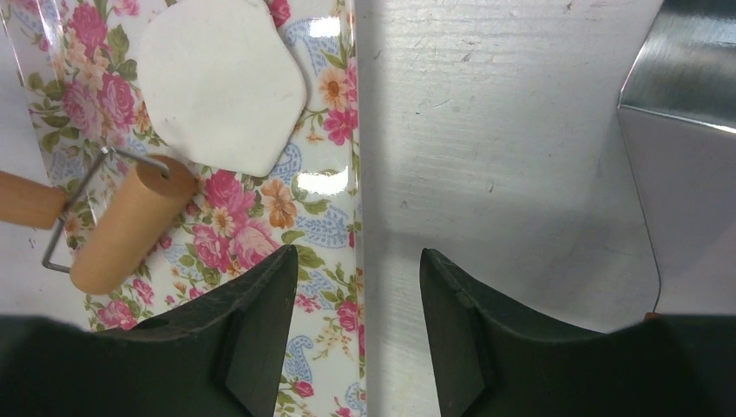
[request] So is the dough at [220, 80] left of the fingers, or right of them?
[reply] That's left.
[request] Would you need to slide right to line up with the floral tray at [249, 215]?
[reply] no
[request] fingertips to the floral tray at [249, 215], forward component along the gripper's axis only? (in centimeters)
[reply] Approx. 4.5 cm.
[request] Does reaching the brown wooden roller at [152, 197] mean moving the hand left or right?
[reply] Left, judging by the image.
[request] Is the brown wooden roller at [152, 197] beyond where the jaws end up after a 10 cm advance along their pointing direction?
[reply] no
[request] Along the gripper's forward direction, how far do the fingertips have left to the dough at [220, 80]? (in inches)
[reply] It's 3.2 in.
